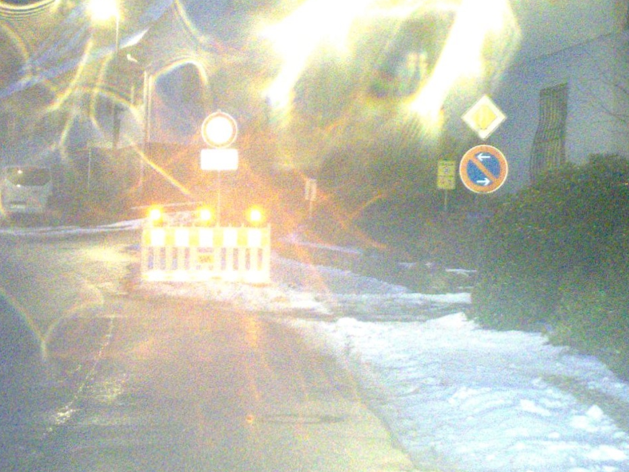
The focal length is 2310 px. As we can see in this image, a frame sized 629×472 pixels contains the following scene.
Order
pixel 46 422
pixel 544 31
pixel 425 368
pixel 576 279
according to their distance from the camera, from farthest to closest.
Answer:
1. pixel 544 31
2. pixel 576 279
3. pixel 425 368
4. pixel 46 422

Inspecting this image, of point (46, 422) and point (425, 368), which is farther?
point (425, 368)

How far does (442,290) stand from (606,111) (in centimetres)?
357

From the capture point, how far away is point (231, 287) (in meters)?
38.2

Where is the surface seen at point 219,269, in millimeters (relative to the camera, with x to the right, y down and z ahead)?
(-1574, 556, 38243)

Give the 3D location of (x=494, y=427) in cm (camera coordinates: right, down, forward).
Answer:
(128, 135, 1645)

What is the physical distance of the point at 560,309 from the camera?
25.6 metres

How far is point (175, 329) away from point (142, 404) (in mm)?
1364

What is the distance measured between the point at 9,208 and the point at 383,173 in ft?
104

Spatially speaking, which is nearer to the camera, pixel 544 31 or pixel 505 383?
pixel 505 383

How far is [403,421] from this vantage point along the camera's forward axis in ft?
57.3

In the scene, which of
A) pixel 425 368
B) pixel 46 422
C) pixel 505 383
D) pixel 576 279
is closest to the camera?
pixel 46 422

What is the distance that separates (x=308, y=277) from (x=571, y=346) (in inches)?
627

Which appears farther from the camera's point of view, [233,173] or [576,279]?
[233,173]

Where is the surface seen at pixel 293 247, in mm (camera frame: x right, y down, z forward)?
(-351, 190, 38354)

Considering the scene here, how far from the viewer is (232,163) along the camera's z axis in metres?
38.6

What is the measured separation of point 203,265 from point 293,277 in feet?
4.91

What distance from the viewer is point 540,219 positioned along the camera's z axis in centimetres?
2597

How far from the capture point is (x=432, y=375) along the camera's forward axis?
21.6 meters

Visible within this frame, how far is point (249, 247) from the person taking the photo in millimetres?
38238

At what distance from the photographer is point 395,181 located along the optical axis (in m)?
38.4

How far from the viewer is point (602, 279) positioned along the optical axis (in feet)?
83.2

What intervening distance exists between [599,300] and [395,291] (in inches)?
638
